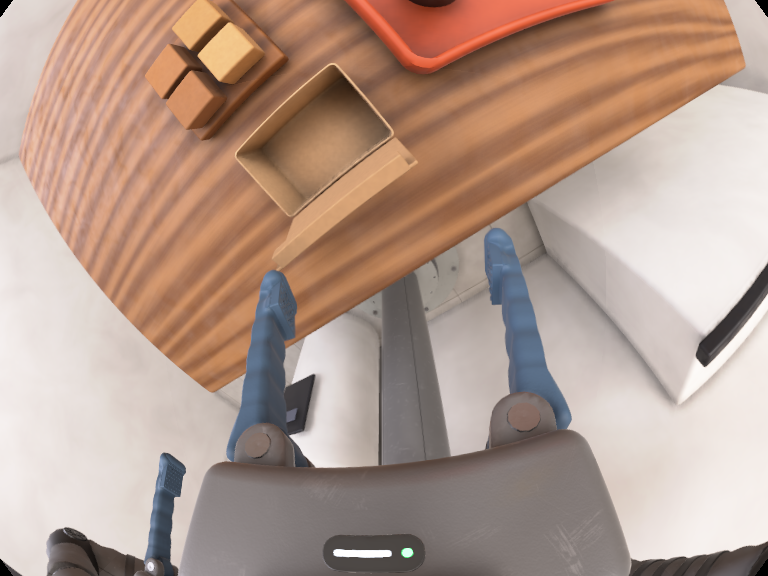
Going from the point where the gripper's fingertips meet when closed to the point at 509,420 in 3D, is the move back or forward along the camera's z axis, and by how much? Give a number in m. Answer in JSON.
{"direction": "back", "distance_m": 0.114}

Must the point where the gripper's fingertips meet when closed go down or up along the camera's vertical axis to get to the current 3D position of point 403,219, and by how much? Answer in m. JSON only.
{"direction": "up", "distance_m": 0.072}

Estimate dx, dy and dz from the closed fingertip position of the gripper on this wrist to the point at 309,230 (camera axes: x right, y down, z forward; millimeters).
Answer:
(-50, -27, 4)

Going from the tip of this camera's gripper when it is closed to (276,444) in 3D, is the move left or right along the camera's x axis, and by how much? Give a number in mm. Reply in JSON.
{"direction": "left", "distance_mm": 32}

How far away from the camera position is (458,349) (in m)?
1.169

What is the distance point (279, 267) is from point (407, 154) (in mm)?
121

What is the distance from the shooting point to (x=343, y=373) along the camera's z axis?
1080mm

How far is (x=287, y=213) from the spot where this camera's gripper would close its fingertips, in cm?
14.2

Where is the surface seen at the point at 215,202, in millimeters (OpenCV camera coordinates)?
(-223, -113, 318)

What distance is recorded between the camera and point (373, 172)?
16.3 centimetres

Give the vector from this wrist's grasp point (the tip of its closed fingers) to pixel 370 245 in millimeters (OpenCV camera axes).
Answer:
(-18, -42, 180)

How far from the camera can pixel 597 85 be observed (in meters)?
0.227

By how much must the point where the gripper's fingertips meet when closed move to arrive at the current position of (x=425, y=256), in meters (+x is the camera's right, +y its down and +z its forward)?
(0.053, -0.029, 0.189)

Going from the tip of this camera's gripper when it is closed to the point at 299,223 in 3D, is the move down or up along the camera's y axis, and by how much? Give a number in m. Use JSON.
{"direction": "up", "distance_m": 0.045}

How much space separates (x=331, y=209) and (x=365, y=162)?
8.0 centimetres

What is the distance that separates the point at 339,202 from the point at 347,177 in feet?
0.239

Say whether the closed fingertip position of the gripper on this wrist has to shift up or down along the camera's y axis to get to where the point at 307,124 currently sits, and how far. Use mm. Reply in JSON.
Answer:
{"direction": "up", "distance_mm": 171}

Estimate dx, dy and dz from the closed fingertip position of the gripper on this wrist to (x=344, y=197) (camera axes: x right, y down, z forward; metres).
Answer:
(-0.025, -0.045, -0.007)

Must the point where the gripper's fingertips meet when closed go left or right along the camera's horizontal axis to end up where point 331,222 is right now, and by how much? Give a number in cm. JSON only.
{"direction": "left", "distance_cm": 3.5}

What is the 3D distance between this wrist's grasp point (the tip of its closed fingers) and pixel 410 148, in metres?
0.188
